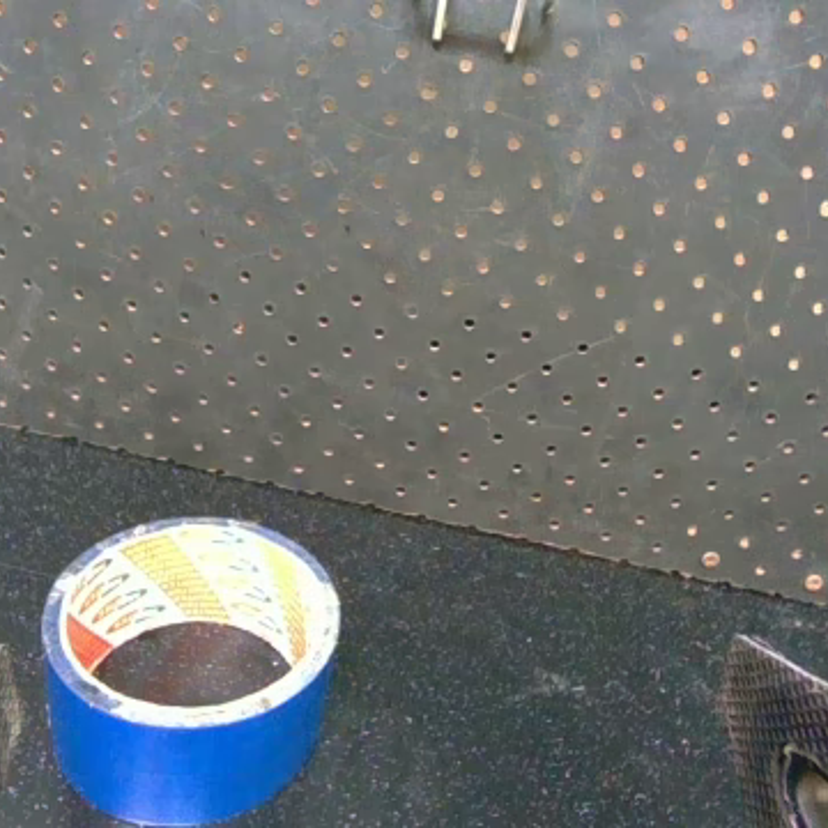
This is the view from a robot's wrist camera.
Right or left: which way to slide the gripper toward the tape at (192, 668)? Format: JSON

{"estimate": "left"}

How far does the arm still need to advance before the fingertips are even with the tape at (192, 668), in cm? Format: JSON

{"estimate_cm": 12.8}

